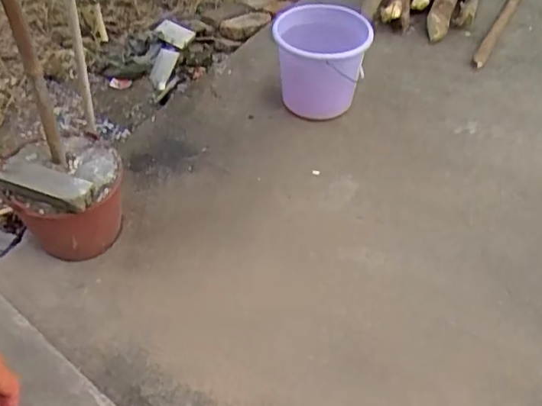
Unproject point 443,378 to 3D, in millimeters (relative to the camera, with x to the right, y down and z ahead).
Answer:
(413, 421, 1341)

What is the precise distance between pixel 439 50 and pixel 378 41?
9.50 inches

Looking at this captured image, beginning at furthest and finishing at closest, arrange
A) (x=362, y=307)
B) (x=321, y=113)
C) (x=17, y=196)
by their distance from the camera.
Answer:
(x=321, y=113), (x=362, y=307), (x=17, y=196)

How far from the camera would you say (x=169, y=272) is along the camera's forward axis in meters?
1.557

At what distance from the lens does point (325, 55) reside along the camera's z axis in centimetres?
155.9

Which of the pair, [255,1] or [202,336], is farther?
[255,1]

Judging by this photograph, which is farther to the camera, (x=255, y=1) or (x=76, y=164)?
(x=255, y=1)

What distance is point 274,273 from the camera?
157.3 centimetres

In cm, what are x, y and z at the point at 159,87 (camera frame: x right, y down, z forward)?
(-42.2, -43.9, 214.5)

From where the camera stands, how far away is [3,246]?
1.624m

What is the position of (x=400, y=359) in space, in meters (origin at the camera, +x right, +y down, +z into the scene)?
(0.319, 0.386, 1.374)

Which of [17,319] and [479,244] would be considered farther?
[479,244]

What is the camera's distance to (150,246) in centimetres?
158.9

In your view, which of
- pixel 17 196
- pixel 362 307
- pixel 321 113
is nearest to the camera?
pixel 17 196

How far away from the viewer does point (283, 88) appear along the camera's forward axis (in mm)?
2127

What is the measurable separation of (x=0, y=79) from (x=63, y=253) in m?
0.939

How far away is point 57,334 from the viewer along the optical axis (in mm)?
1329

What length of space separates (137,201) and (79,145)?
0.255 meters

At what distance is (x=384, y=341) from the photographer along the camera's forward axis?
140.4cm

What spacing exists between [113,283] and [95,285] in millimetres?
49

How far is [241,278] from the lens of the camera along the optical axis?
1.550m

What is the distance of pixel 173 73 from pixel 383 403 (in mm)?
1403

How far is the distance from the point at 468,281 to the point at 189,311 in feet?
2.451
